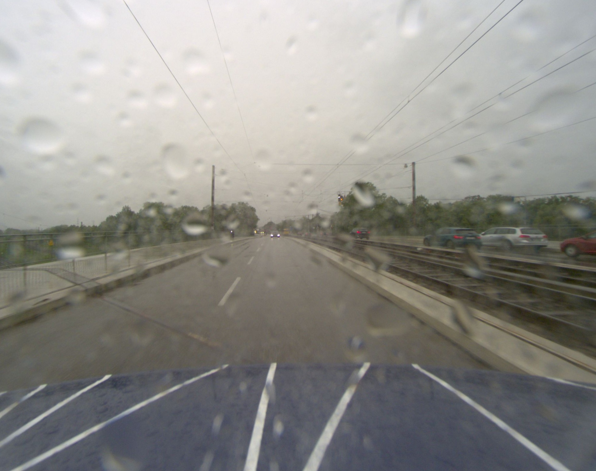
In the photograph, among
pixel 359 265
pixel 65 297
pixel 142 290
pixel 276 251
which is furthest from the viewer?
pixel 276 251

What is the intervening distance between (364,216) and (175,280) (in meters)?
65.0

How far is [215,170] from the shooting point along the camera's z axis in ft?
136

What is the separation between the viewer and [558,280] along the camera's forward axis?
8227 mm

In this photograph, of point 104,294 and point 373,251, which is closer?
point 104,294

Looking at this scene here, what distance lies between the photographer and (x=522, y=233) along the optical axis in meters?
17.4

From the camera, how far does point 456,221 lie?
7438 cm

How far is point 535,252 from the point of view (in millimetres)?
17935

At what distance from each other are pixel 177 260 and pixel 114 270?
3318 mm

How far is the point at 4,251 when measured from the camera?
27.5 ft

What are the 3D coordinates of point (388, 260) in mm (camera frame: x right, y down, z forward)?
(3708, 1033, 12002)

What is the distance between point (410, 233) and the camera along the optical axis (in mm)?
43555

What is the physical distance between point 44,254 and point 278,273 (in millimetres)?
9240

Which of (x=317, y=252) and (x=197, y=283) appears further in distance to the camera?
(x=317, y=252)

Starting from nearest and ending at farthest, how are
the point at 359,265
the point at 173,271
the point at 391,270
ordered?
the point at 391,270 < the point at 359,265 < the point at 173,271

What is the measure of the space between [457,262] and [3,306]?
12.8m

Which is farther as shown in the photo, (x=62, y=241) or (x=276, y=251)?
(x=276, y=251)

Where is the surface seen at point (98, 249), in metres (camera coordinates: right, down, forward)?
(-10.25, 0.70, 13.30)

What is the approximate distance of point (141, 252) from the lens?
58.4ft

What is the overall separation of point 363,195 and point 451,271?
6537cm

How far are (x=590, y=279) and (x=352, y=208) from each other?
221 feet

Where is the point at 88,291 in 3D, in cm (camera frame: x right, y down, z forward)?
(-516, 136, 640)

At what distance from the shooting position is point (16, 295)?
5.91m
